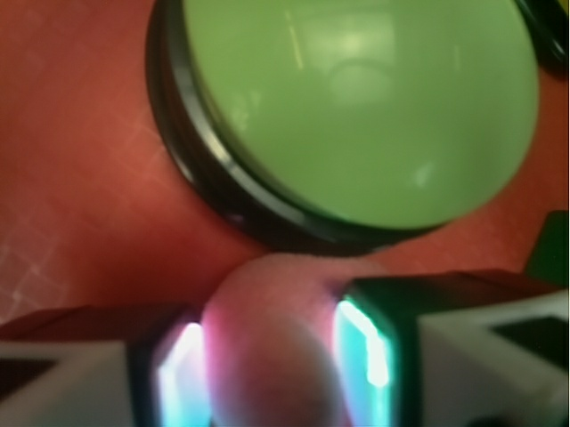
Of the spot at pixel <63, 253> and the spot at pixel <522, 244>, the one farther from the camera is the spot at pixel <522, 244>.
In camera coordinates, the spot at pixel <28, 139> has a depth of 7.2 cm.
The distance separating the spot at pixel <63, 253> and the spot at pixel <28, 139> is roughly 3.2 cm.
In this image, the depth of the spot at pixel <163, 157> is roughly 8.1 cm.
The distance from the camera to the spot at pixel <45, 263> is 7.4 cm.
